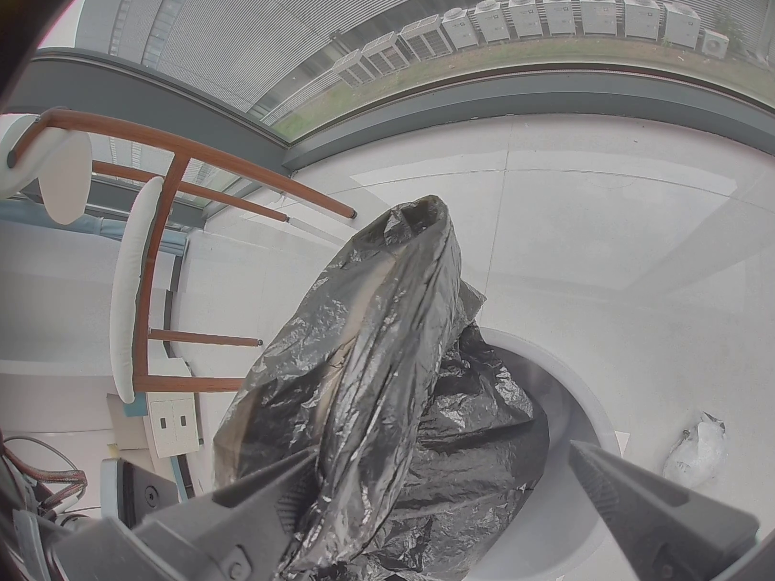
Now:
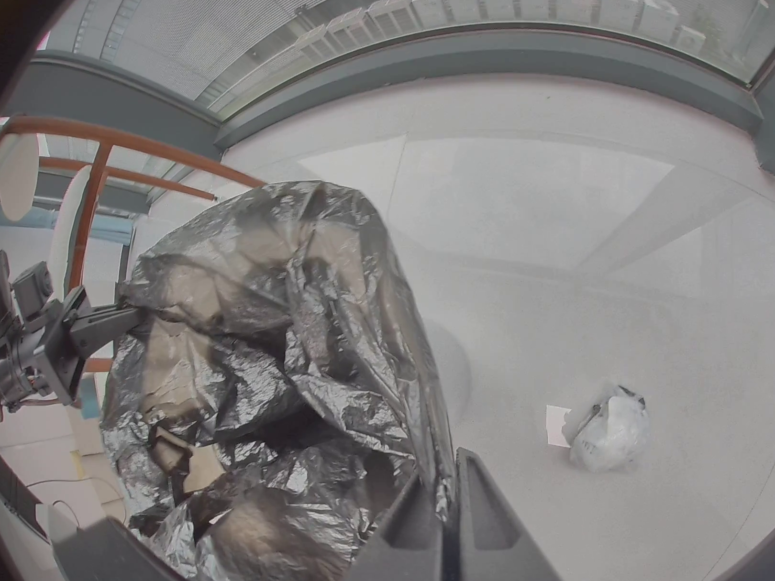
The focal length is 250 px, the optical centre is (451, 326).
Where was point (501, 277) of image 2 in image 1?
[608, 316]
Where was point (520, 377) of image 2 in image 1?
[624, 407]
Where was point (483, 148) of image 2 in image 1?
[584, 191]
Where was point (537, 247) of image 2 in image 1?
[640, 289]
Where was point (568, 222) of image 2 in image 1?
[664, 266]
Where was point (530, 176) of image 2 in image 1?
[630, 221]
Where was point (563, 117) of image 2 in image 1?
[651, 162]
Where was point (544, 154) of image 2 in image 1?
[640, 200]
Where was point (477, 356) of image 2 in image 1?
[586, 389]
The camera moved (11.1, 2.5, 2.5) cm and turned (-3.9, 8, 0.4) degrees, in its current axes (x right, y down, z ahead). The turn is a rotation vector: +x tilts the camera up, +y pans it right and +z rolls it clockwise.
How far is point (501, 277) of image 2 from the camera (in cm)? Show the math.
In image 1: (608, 316)
Lens distortion: too large to triangulate
Depth by eye ≈ 31.6 cm
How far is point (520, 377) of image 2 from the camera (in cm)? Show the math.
In image 1: (624, 407)
Lens distortion: too large to triangulate
Depth by eye ≈ 31.1 cm
